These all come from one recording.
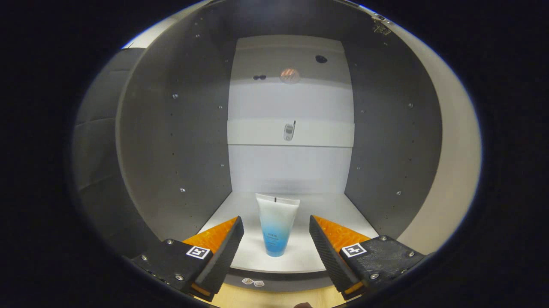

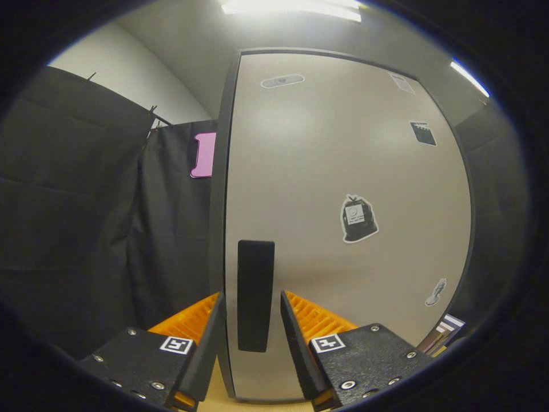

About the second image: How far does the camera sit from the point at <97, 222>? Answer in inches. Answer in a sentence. Its depth is about 23.1 inches.
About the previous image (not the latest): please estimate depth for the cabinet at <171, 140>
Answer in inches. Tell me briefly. 6.2 inches or so.
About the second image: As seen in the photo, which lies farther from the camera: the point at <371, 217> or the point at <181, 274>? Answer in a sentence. I think the point at <181, 274>.
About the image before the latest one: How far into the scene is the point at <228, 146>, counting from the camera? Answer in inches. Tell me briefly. Close to 14.6 inches.
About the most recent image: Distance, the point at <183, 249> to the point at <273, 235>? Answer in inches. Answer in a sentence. It's about 31.6 inches.
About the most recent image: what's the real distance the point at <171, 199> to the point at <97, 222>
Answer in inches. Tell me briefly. Close to 17.3 inches.
